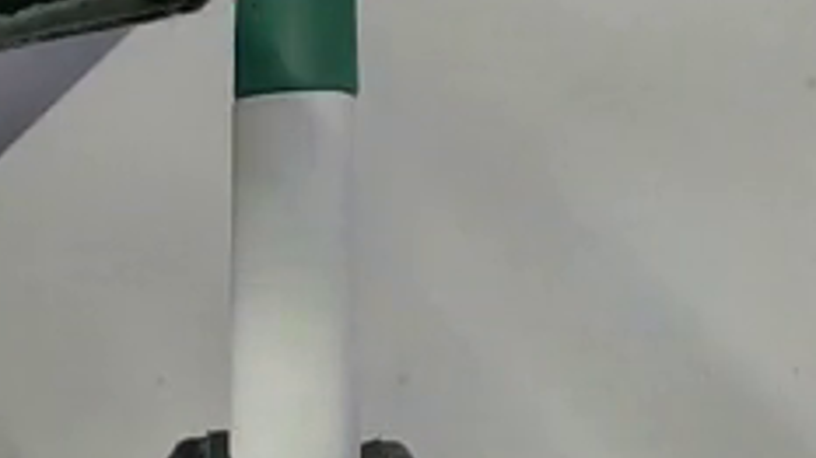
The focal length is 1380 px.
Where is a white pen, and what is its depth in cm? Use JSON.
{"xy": [288, 298], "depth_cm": 13.1}
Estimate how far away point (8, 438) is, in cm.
54.1
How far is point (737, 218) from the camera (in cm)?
40.1
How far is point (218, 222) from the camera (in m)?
0.533
